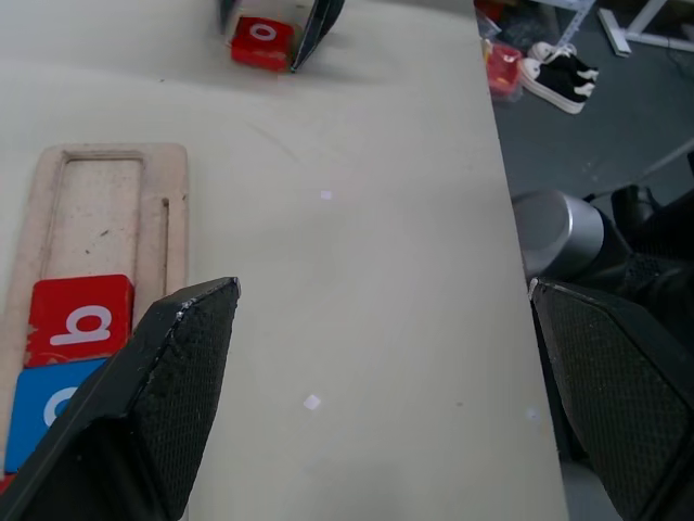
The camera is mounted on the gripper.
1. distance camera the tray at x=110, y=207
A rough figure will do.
approx. 181 mm
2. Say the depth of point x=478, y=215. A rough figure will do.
approx. 213 mm
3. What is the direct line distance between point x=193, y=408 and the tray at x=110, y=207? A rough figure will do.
approx. 139 mm
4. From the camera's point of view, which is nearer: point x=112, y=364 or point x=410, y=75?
point x=112, y=364
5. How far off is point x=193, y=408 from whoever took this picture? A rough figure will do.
approx. 74 mm
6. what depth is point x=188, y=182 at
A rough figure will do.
approx. 192 mm
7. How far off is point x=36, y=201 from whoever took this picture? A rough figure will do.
approx. 177 mm
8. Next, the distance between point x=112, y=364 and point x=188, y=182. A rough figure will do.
approx. 141 mm
